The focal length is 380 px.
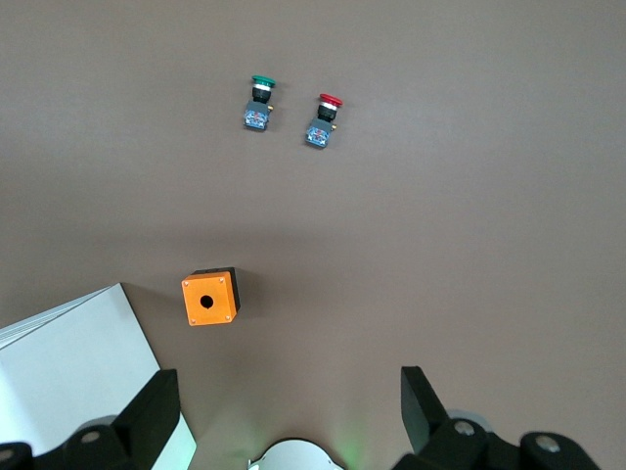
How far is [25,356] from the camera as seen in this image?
0.443 m

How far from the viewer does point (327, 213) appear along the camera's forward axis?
64.5 centimetres

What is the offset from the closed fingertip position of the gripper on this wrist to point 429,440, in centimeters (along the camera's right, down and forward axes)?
(4.3, -0.2, -5.8)

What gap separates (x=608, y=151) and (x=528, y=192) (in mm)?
137

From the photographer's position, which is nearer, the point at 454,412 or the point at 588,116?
the point at 588,116

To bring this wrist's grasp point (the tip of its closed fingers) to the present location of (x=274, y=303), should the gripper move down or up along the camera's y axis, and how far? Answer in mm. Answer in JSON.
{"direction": "down", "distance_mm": 59}

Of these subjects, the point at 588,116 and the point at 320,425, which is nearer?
the point at 588,116

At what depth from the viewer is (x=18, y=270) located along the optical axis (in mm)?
687

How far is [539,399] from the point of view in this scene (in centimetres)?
68.9

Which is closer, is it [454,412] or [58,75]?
[58,75]

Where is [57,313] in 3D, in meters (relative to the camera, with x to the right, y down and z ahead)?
(-0.386, 0.115, 0.560)

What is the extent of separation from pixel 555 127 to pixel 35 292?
0.948 meters

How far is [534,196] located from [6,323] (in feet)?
3.207

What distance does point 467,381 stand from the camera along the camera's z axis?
68.9cm

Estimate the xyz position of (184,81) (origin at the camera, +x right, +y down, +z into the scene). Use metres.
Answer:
(-0.214, -0.253, 0.615)

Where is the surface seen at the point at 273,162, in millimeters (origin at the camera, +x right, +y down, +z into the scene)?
(-70, -124, 633)

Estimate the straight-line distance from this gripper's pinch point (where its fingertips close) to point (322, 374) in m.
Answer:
0.571

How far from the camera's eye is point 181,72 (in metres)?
0.613

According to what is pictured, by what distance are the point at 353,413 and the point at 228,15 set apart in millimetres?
725

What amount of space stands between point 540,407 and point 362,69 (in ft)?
2.233

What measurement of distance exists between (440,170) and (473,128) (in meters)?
0.083

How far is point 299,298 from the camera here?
0.675 meters

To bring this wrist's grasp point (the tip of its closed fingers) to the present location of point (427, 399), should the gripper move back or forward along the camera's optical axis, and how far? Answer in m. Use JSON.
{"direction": "back", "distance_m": 0.041}

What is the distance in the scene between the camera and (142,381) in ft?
2.098

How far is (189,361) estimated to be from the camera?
0.708 meters
